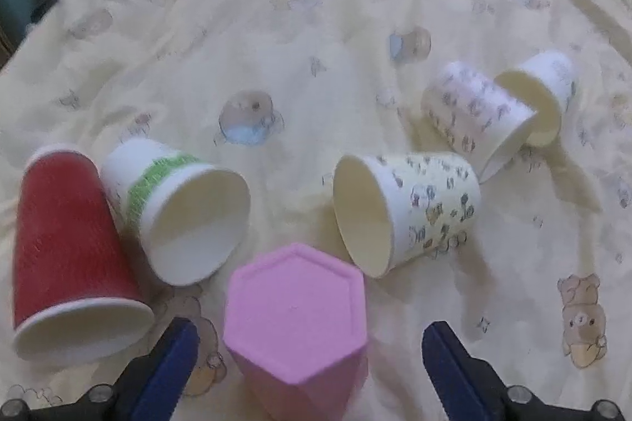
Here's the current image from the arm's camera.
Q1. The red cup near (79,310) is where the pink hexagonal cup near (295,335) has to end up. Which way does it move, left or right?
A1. Left.

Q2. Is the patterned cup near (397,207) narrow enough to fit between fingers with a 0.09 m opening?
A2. Yes.

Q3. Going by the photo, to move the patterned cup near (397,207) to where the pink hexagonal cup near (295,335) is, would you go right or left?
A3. Left.

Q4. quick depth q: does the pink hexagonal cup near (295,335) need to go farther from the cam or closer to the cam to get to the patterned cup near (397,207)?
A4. Farther.

